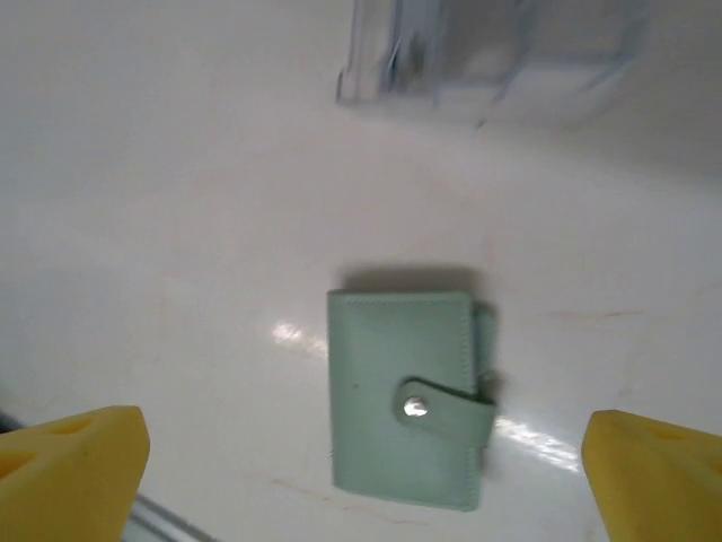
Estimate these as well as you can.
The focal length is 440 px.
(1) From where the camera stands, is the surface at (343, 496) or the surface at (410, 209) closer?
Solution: The surface at (410, 209).
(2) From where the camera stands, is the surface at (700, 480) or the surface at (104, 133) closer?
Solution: The surface at (700, 480).
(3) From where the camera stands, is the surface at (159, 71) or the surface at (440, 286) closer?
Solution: The surface at (440, 286).
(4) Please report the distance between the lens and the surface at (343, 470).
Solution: Approx. 23.0 centimeters.
